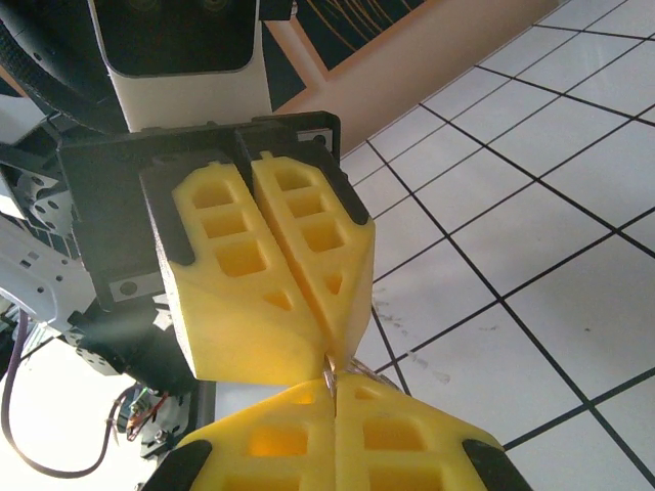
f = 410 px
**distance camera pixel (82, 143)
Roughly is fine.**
0.12 meters.

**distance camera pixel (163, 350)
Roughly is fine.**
0.45 meters.

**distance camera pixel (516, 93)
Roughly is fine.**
0.51 meters.

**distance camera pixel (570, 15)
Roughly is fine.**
0.56 meters.

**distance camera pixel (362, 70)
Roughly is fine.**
0.65 meters.

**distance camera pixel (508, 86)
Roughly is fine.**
0.53 meters.

